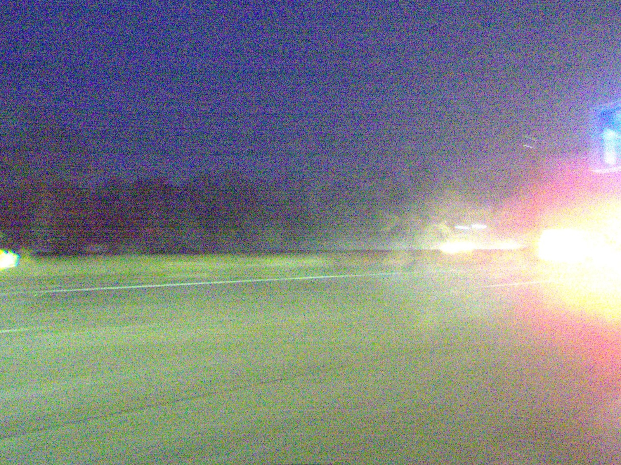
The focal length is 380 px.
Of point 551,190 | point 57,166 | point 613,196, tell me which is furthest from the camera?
point 57,166

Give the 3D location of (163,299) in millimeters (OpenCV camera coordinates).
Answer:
(-3084, 1352, 7977)

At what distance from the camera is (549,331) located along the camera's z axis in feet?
19.9

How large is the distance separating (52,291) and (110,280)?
195cm

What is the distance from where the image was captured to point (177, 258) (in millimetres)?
11695

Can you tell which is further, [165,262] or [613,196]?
[613,196]

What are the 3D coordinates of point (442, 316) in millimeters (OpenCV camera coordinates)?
(2373, 1465, 6886)

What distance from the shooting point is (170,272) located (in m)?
11.4

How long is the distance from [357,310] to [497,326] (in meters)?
2.42

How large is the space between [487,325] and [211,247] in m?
11.1

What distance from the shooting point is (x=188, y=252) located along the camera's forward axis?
11.8 m

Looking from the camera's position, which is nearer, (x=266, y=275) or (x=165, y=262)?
(x=165, y=262)

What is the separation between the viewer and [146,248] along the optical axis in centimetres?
1379

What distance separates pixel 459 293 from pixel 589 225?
1716 centimetres

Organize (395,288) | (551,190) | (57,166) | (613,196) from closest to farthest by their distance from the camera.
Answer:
(395,288), (613,196), (551,190), (57,166)

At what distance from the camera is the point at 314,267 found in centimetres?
1404

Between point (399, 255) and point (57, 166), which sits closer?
point (399, 255)

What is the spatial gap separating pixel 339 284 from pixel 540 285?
6.12 meters

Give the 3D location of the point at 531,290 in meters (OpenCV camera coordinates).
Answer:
(6.12, 1.54, 10.61)

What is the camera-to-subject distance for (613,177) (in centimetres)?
2094

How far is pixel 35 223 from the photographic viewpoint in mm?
31490

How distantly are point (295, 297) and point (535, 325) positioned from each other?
15.3 feet

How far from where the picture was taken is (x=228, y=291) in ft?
29.4
